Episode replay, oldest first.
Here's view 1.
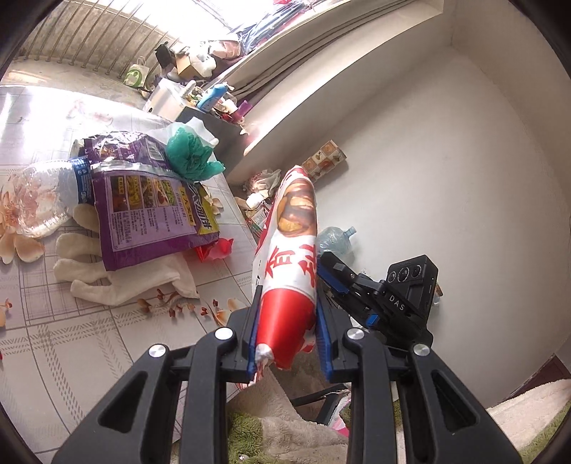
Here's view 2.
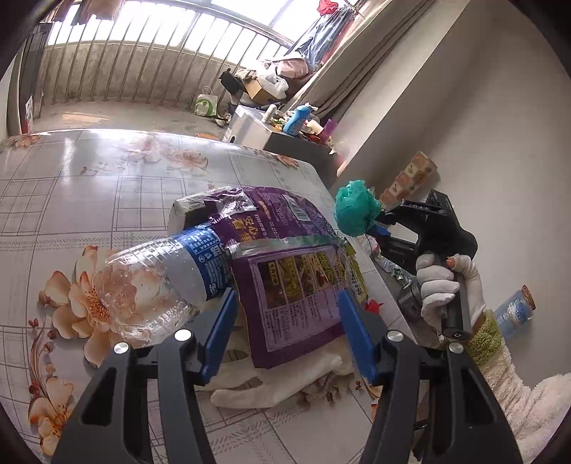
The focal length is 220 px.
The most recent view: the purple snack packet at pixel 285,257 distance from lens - 0.17 m
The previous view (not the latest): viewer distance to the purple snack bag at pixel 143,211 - 0.19 m
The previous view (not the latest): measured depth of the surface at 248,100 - 1.37 m
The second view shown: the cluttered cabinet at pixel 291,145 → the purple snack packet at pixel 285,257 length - 1.02 m
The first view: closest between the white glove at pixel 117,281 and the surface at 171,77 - The white glove at pixel 117,281
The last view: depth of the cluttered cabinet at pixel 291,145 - 1.06 m
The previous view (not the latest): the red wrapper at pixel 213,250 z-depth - 0.31 m
